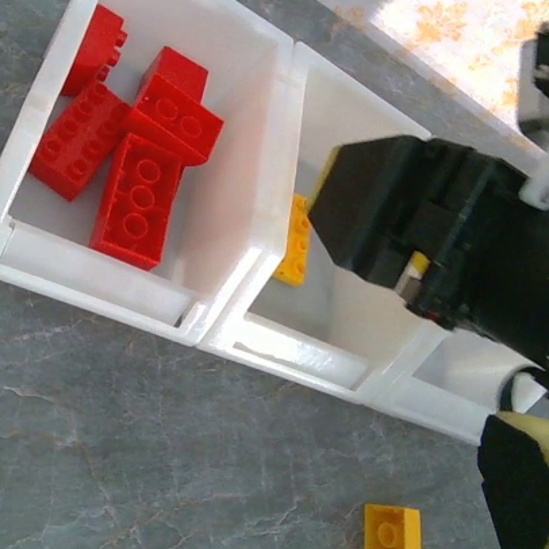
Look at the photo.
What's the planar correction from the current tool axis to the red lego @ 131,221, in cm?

The alignment correction needed for the red lego @ 131,221 in gripper coordinates is 4.1 cm to the left and 3.0 cm down.

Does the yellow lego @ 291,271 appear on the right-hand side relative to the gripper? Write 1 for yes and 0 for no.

1

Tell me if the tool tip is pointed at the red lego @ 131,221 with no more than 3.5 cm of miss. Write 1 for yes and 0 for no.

0

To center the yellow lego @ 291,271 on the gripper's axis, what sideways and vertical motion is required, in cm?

You'd move 4.9 cm to the right and 9.2 cm down.

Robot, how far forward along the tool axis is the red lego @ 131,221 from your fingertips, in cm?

The red lego @ 131,221 is 17.0 cm ahead.

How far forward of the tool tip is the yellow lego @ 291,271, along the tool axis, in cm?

That'd be 23.3 cm.

